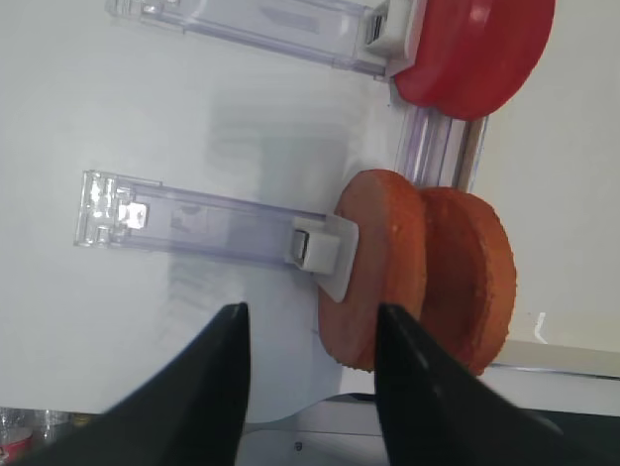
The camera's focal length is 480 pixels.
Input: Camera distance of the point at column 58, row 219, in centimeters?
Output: Estimated at 24.5 centimeters.
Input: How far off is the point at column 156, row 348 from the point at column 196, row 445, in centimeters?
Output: Approximately 21.1 centimeters.
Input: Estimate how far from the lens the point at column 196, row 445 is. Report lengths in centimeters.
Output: 7.1 centimeters.
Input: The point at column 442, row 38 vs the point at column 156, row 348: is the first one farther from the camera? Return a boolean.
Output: False
